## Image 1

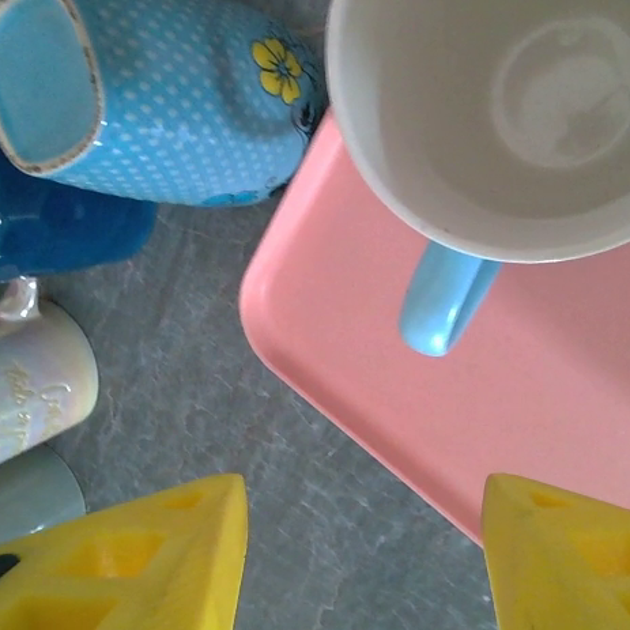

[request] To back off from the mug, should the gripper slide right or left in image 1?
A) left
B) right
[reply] A
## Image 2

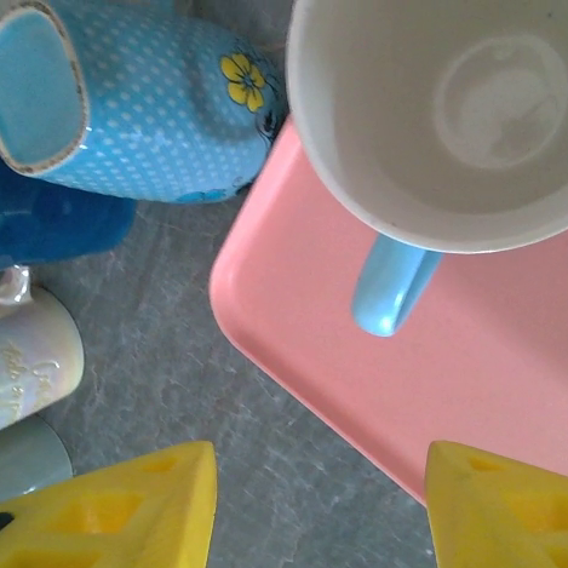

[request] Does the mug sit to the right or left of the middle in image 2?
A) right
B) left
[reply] A
